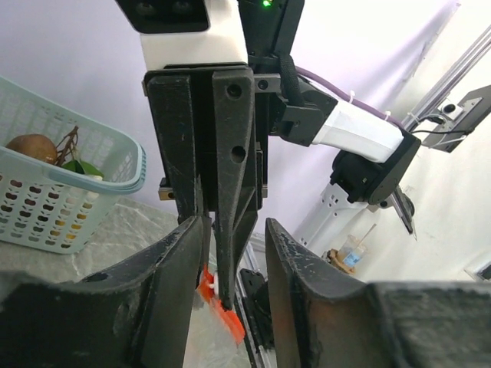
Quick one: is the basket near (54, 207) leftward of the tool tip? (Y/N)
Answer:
Y
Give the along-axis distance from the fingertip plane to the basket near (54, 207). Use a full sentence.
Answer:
The basket near (54, 207) lies ahead of the gripper tips, along the gripper axis, by 16.0 centimetres.
